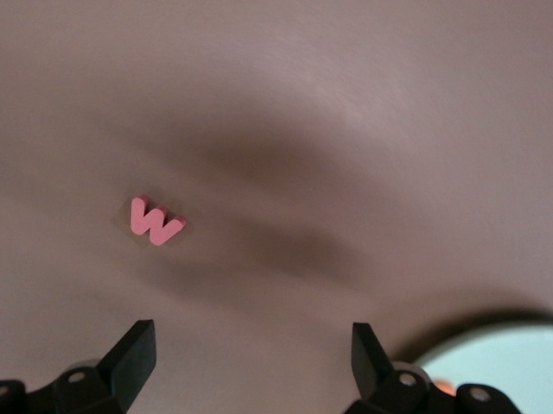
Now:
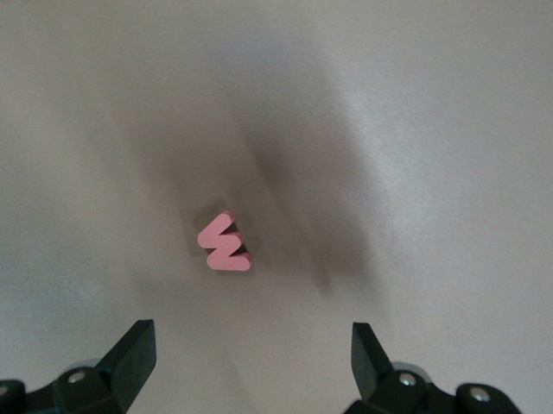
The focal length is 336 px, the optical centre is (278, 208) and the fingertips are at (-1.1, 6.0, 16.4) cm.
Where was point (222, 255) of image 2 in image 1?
[158, 230]
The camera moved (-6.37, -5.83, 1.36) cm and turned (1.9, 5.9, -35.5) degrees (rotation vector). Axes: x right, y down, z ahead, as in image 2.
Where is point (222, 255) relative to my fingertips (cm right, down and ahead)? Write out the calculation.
Match in image 1: (158, 230)
Lens distortion: small
Without the rotation = (158, 230) rotated by (-1.9, -5.9, 35.5) degrees = (126, 154)
Parallax in y = 154 - 255 = -101 px
Pixels from centre = 154 - 208 = -54 px
Depth = (focal length * move down - pixels from centre * move ahead) / parallax = (336 * (-5.83) - (-54) * 1.36) / (-101) = (-1958.88 - (-73.44)) / (-101) = -1885.44 / (-101) = 18.7 cm
Right of the camera = (x - centre x) * depth / focal length = (222 - 278) * 18.7 / 336 = -3.1 cm
Down from the camera = (y - centre y) * depth / focal length = (255 - 208) * 18.7 / 336 = 2.6 cm
From the fingertips = (right, down, depth) - fingertips = (-3.1, 2.6, 18.7) - (-1.1, 6.0, 16.4) = (-2.0, -3.4, 2.3) cm
Between the fingers? no
